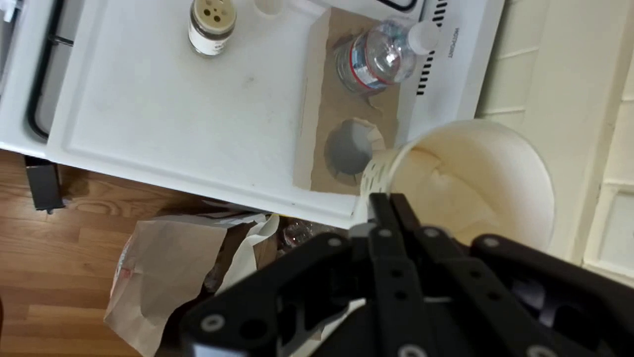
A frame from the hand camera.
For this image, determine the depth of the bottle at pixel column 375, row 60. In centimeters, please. About 36.7 centimeters.
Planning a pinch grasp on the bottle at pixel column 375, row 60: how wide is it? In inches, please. The bottle at pixel column 375, row 60: about 2.4 inches.
